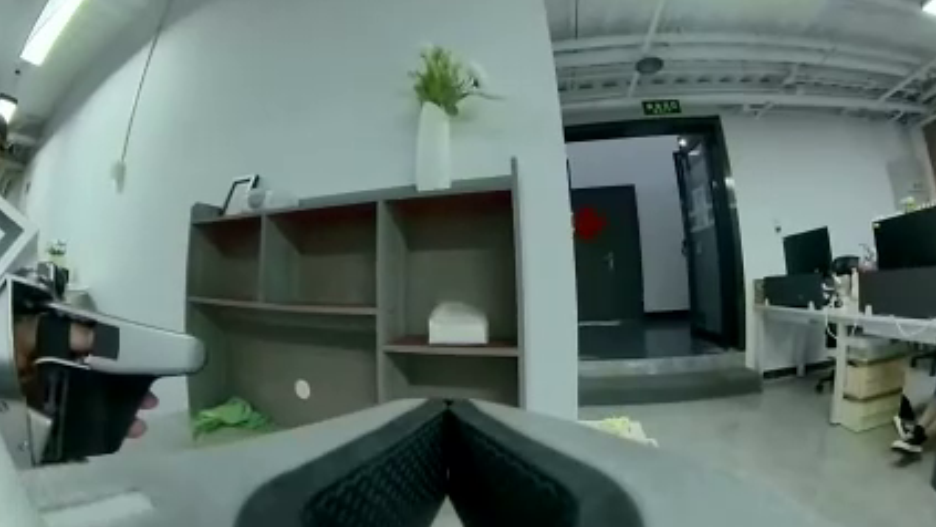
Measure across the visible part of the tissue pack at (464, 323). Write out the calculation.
Actual size ≈ 10.1 cm
Endpoints: (428, 323), (487, 323)
Size in the image = 487 − 428 = 59 px
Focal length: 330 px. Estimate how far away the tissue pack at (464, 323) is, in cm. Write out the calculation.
Distance from the camera = focal length × actual size ÷ size in the image = 330 × 10.1 ÷ 59 = 56.5 cm
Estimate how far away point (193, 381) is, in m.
0.732
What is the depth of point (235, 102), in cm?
97.5
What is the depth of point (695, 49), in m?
2.008
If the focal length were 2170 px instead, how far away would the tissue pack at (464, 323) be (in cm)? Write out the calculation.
Distance from the camera = focal length × actual size ÷ size in the image = 2170 × 10.1 ÷ 59 = 371.5 cm
